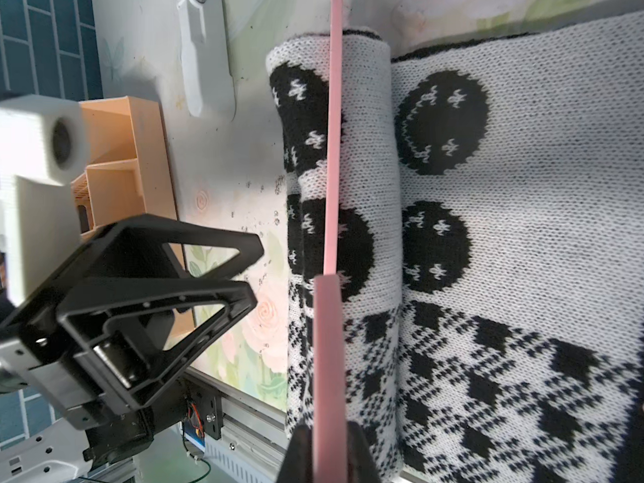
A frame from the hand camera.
Question: Can you see whether the spot at [245, 291] or the spot at [147, 168] is farther from the camera?
Answer: The spot at [147, 168] is further away.

Question: Could you tell me how far apart the spot at [122, 224] and the spot at [147, 168] really are (mm)?
Answer: Around 326 millimetres, point to point.

Question: Between the spot at [440, 239] and the spot at [122, 224], which is further from where the shot was taken?
Answer: It's the spot at [440, 239].

Question: I need the actual distance from the spot at [245, 291] to the spot at [605, 323], not the on-screen one. [mm]
Answer: They're about 193 millimetres apart.

Question: For the spot at [467, 269] and the spot at [605, 323], whose distance to the camera is larger?
Answer: The spot at [467, 269] is the more distant one.

Question: distance the spot at [440, 239] and the spot at [474, 63]
[mm]
Answer: 105 millimetres

Question: Along the viewing direction, how far away is the spot at [474, 63] (mm)?
Answer: The spot at [474, 63] sits about 209 millimetres away.

